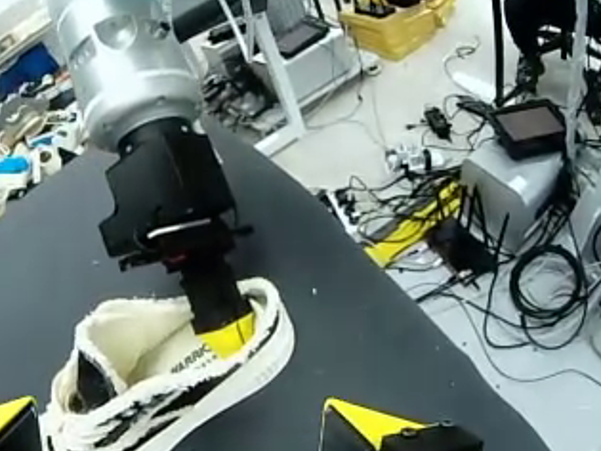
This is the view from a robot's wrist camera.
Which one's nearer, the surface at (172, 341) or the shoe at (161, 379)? That's the shoe at (161, 379).
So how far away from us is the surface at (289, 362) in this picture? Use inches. I'd say 12.2 inches.
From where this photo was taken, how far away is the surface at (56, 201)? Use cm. Close to 57.4 centimetres.
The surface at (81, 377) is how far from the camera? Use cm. About 22.3 centimetres from the camera.
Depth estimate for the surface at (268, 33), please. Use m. The surface at (268, 33) sits about 1.446 metres away.
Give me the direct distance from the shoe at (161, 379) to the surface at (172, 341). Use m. 0.057 metres
